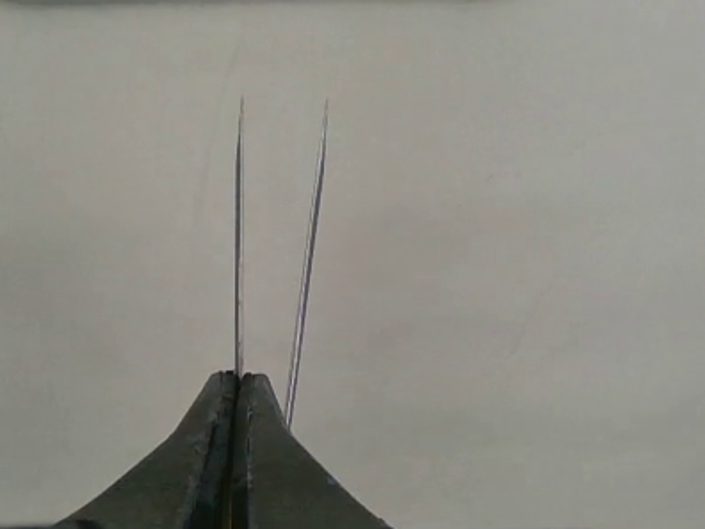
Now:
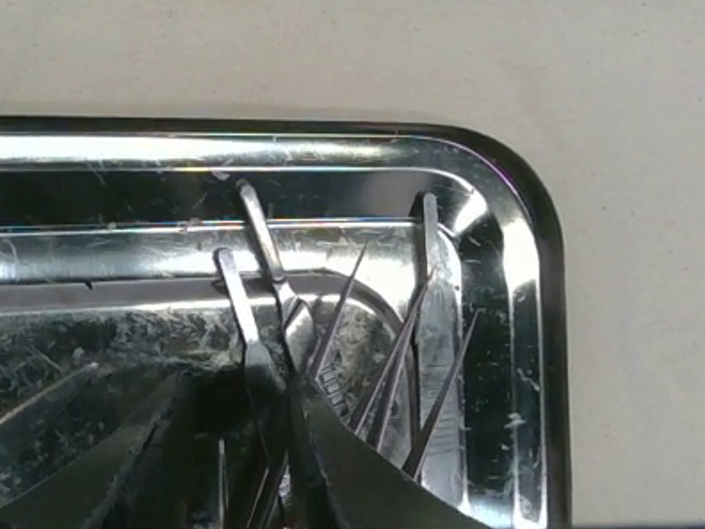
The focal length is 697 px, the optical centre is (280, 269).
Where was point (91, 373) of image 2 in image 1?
out of view
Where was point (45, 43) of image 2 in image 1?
out of view
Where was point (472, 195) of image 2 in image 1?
out of view
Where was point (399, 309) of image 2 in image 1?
out of view
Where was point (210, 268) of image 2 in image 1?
out of view
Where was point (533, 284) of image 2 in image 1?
out of view
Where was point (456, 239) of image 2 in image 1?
out of view
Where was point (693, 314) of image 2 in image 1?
out of view
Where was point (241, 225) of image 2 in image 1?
out of view
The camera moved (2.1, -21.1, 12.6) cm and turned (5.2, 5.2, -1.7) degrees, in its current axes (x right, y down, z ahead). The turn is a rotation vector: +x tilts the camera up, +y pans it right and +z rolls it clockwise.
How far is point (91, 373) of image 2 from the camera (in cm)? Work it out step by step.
Same point in image 1: out of view, so can't triangulate
Depth ≈ 14.9 cm
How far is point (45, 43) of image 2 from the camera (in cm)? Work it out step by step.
Same point in image 1: out of view, so can't triangulate
Depth ≈ 14.8 cm
